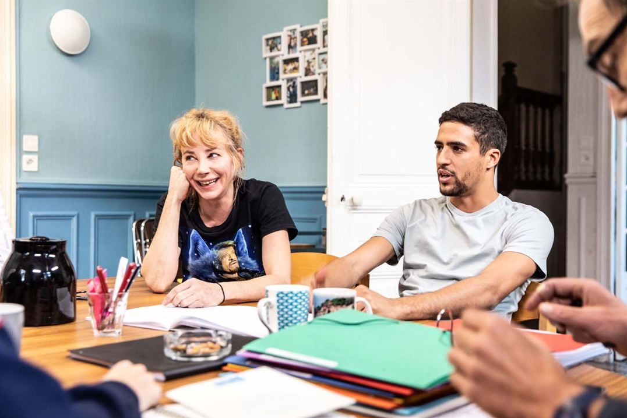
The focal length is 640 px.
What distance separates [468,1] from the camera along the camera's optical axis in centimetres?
332

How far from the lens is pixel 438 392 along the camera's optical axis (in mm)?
755

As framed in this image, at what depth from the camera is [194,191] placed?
6.88ft

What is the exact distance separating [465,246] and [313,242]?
2.22m

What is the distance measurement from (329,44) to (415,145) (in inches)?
26.7

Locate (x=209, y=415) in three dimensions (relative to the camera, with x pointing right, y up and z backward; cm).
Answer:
(-11, -23, -70)

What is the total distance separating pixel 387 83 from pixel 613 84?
2.61 m

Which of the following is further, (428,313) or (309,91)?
(309,91)

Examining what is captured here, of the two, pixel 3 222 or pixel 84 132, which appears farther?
pixel 84 132

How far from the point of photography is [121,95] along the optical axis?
170 inches

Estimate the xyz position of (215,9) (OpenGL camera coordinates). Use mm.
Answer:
(-720, 1466, -4689)

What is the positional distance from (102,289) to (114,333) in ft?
0.28

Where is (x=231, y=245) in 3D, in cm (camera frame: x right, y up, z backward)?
(-25, -11, -196)

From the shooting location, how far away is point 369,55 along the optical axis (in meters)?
3.22

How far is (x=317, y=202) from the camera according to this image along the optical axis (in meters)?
4.05

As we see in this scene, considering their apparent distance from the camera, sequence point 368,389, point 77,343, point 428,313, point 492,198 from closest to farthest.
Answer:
point 368,389, point 77,343, point 428,313, point 492,198

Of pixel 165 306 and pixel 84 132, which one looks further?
pixel 84 132

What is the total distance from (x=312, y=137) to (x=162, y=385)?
332 centimetres

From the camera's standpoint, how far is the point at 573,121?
187 inches

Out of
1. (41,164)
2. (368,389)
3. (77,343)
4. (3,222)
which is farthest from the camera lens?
(41,164)

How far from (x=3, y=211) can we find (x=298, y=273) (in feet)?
4.07

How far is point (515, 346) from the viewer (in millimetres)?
579

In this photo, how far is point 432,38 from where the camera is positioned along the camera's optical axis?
3297mm
